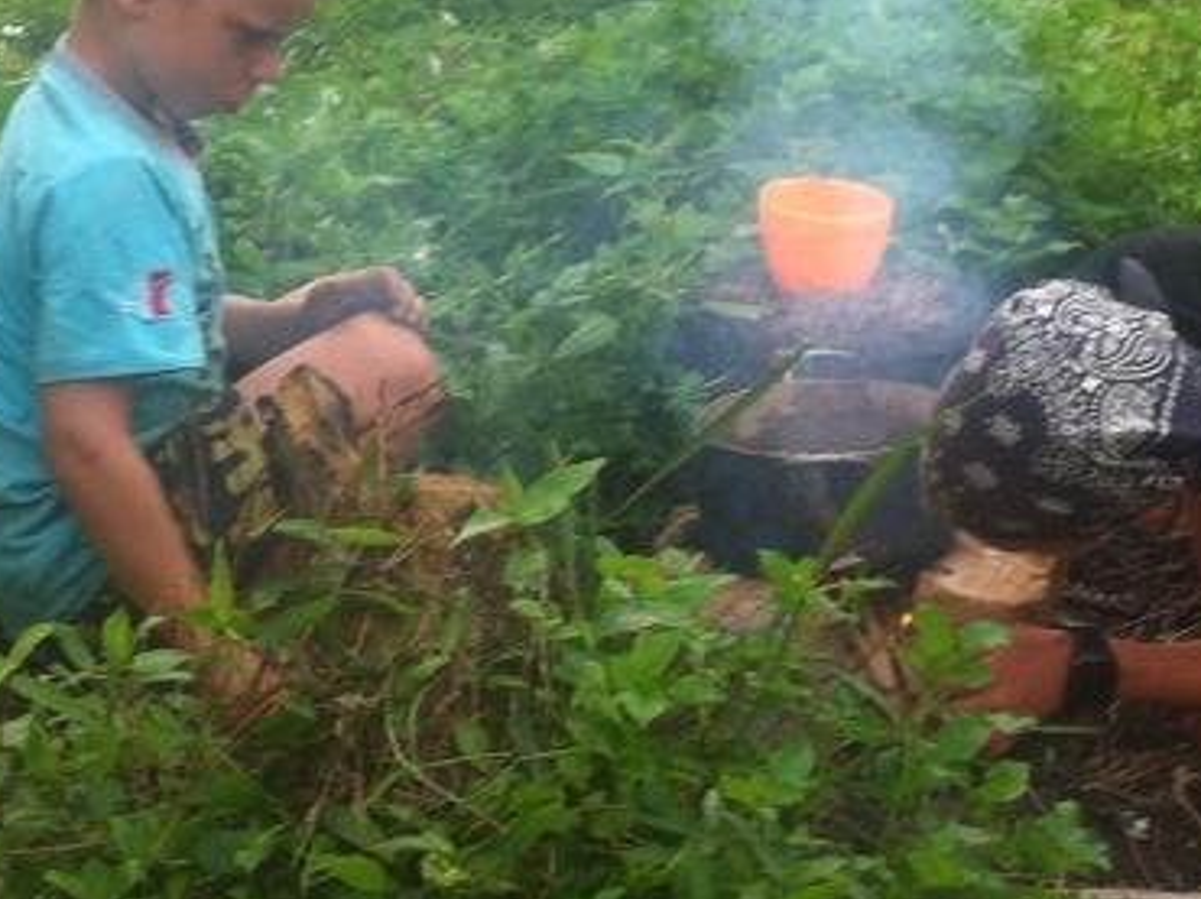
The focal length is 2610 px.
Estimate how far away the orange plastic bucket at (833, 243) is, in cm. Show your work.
Endpoints: (755, 227), (892, 227)
Actual span ≈ 20.9 cm
Span in the image = 892 − 755 = 137 px
Distance from the camera = focal length × actual span / span in the image = 2610 × 20.9 / 137 = 398.2 cm
